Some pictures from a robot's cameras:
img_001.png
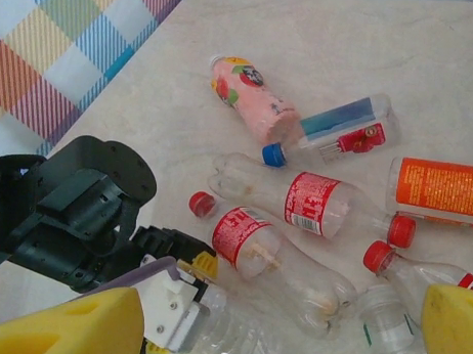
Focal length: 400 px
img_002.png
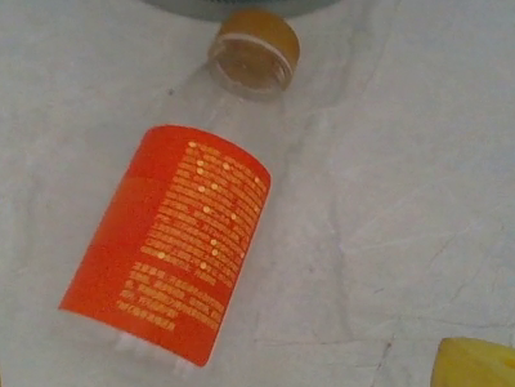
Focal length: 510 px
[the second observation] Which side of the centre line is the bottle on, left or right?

left

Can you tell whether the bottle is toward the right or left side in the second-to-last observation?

right

